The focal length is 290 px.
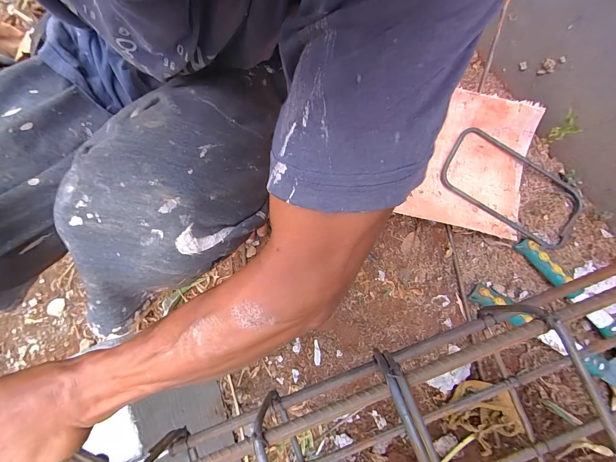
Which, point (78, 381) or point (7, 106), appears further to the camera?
point (7, 106)

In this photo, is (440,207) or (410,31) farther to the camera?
(440,207)

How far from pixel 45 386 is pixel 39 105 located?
12.08 inches

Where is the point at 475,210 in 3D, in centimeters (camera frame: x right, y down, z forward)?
(27.7, -3.3, 47.3)

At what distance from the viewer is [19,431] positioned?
8.49 inches

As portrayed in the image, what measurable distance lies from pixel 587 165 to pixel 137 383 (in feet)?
2.759

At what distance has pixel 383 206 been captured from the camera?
15.1cm

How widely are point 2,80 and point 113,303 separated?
340 millimetres

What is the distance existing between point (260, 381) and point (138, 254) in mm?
432

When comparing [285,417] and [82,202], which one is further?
[285,417]

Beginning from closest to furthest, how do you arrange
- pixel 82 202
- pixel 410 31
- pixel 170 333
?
pixel 410 31 → pixel 82 202 → pixel 170 333

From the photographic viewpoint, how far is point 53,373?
0.236 metres

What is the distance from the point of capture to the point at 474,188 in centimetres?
48.2

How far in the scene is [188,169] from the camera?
0.188 metres

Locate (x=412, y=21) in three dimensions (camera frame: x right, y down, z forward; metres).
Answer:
(0.041, -0.081, 0.111)

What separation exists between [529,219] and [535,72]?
0.793 ft

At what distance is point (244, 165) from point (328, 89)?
12.3 cm

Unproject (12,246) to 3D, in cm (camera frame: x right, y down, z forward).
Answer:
(-34.0, 1.7, 32.8)

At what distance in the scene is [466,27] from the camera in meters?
0.118

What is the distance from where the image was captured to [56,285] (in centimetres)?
60.4

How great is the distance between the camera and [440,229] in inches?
20.02

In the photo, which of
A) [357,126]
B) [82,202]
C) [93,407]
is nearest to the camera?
[357,126]

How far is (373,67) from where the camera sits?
0.408ft
